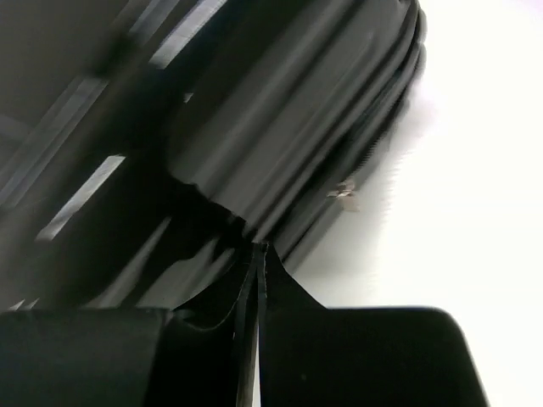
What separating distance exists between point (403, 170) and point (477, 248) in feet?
0.28

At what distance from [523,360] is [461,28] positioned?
0.28 metres

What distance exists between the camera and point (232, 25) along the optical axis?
103 mm

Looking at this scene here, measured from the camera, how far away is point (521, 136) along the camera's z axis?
10.55 inches

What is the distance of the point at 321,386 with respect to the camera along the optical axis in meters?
0.03

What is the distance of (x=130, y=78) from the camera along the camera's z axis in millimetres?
98

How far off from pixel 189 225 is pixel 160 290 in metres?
0.03

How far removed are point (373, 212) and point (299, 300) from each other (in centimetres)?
22.0

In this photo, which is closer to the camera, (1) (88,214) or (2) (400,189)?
(1) (88,214)

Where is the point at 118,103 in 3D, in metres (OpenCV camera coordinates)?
(-0.045, -0.030, 0.098)

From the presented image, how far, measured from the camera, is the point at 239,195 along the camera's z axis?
0.483 feet

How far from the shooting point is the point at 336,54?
0.466 feet

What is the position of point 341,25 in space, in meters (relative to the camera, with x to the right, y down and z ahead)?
(0.028, -0.073, 0.134)

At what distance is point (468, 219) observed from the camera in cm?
26.5

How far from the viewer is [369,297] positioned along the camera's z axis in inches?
10.72

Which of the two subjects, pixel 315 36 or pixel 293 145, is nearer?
pixel 315 36

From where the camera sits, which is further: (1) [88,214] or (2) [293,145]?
(2) [293,145]

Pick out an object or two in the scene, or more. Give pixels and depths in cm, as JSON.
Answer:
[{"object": "shell", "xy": [280, 119], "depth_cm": 13.9}]
